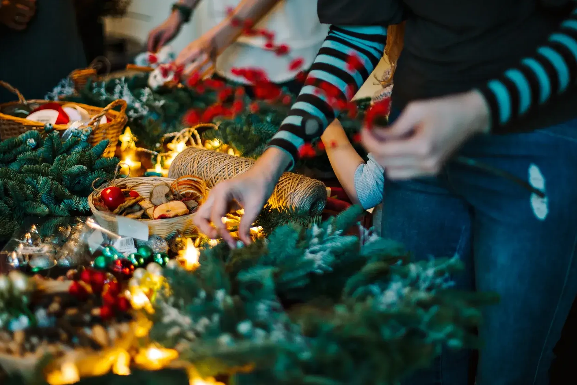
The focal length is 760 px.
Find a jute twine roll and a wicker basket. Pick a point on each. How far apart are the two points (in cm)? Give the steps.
Jute twine roll: pixel (236, 165), depth ≈ 152.4 cm
Wicker basket: pixel (153, 224), depth ≈ 131.0 cm
Gap in the image plane ≈ 16.9 cm
Depth gap = 152.4 − 131.0 = 21.4 cm
Total distance = √(gap in the image plane² + depth gap²) = √(16.9² + 21.4²) = 27.3 cm
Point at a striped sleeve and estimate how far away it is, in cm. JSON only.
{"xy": [336, 77], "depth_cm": 111.6}
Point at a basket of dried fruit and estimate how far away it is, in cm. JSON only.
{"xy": [151, 203], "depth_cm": 141.8}
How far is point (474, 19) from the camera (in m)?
1.02
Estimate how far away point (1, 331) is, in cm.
97.9
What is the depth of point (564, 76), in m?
0.96
